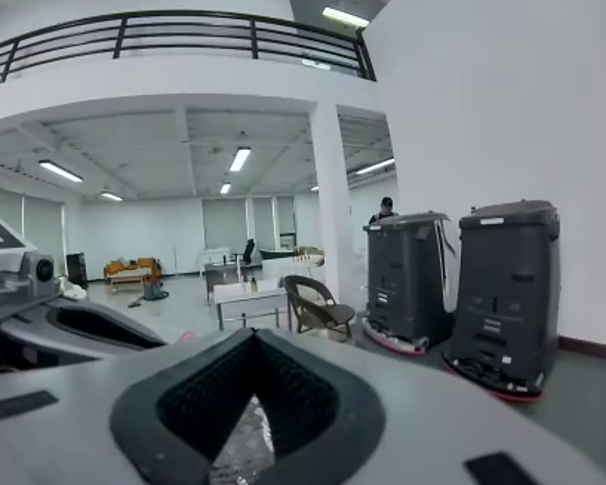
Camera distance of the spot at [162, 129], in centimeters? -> about 221.2 cm
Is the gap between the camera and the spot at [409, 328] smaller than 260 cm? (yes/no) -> yes
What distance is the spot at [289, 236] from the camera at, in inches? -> about 234.1 in
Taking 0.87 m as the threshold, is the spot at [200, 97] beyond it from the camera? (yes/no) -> yes
